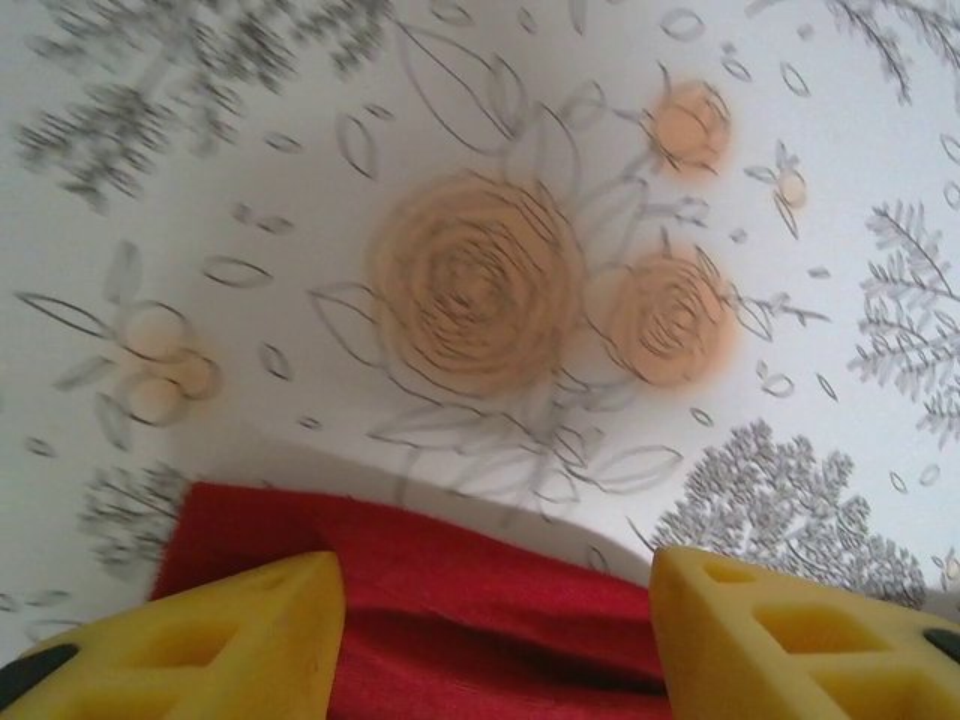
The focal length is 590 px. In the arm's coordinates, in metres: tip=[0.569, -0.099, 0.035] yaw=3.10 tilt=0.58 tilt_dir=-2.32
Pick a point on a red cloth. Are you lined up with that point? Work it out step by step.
Red cloth: pixel (471, 626)
Spot straight below the gripper: (473, 554)
Offset right in the image ≈ 0.001 m
Offset up in the image ≈ -0.014 m
Image right, in the arm's axes = (cos(yaw), sin(yaw)) = (cos(3.10), sin(3.10)) = (-0.999, 0.042)
Image up, in the arm's axes = (-sin(yaw), cos(yaw)) = (-0.042, -0.999)
Move = offset right × image right + offset up × image up = 0.001 × (-0.999, 0.042) + (-0.014) × (-0.042, -0.999) = (0.000, 0.014) m
Goal = tip + move = (0.569, -0.099) + (0.000, 0.014) = (0.569, -0.085) m
Length of the move = √(0.000² + 0.014²) = 0.014 m
Lined up (within 0.02 m)? 0.014 < 0.02, so yes
